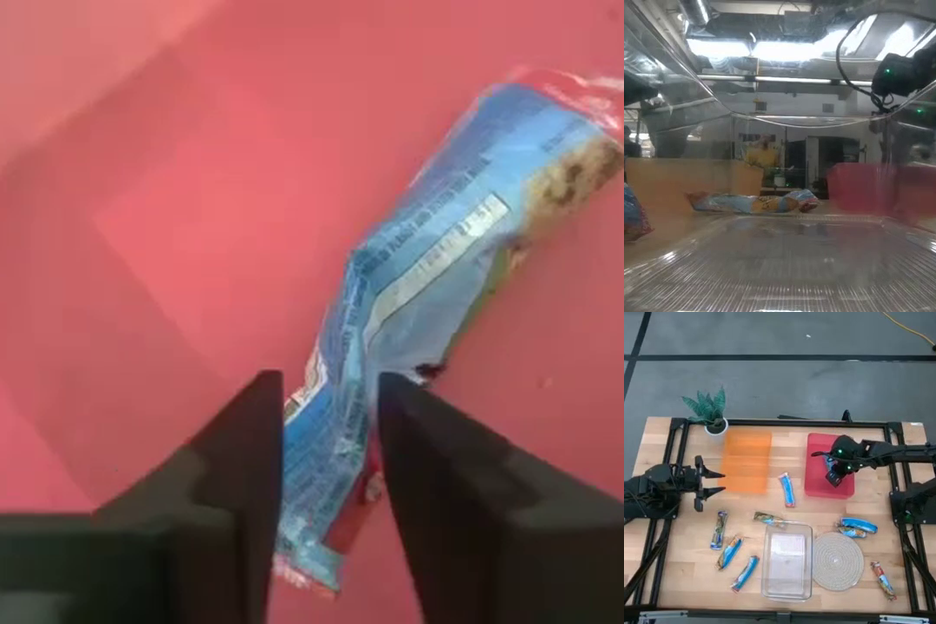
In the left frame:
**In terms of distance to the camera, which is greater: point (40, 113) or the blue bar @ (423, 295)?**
point (40, 113)

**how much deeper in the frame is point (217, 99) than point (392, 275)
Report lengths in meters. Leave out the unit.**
0.041

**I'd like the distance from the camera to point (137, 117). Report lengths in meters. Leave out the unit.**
0.157

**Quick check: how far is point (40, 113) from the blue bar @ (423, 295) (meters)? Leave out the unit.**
0.124

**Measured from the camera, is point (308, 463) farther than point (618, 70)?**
no

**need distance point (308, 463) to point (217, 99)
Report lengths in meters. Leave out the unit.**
0.102

